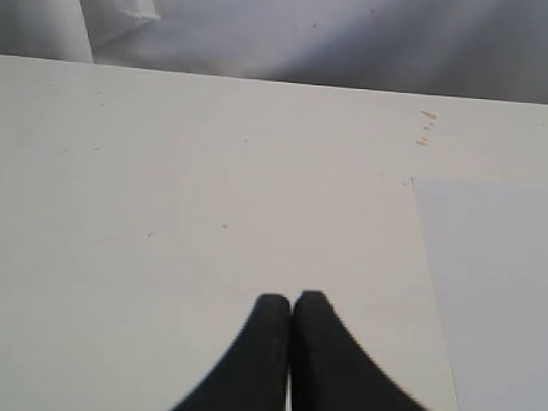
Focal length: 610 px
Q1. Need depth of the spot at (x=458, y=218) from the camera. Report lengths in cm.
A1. 49.8

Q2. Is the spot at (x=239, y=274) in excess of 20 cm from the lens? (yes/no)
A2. Yes

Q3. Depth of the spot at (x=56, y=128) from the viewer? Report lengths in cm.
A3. 59.0

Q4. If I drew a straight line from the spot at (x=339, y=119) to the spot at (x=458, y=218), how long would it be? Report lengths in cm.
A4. 19.5

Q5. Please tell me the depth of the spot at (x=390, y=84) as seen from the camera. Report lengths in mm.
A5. 886

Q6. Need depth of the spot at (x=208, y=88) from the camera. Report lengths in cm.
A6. 68.7

